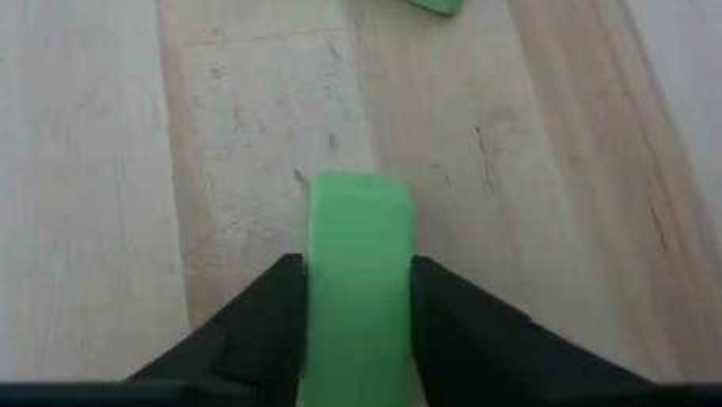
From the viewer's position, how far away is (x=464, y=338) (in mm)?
77

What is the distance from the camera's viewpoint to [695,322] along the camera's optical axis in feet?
0.419

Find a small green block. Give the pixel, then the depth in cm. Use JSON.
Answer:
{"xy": [355, 239], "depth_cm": 10.2}

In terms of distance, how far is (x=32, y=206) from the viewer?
105mm

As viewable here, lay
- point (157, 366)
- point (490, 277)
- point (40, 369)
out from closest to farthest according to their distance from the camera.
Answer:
point (157, 366), point (40, 369), point (490, 277)

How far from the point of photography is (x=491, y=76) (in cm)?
13.2

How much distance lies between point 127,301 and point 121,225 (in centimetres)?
1.6

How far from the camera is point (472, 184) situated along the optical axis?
0.125m

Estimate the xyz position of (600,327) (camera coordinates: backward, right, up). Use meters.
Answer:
(-0.123, 0.054, -0.028)

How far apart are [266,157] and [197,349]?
59mm

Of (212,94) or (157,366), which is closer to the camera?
(157,366)

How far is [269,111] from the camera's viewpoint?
0.119m

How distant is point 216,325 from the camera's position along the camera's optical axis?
7.3cm

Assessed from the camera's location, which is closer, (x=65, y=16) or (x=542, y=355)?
(x=542, y=355)

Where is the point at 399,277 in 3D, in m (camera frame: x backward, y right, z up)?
(-0.101, 0.007, -0.014)

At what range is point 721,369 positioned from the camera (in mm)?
126

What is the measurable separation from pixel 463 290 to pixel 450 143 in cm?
4.7

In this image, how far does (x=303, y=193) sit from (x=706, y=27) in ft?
0.395
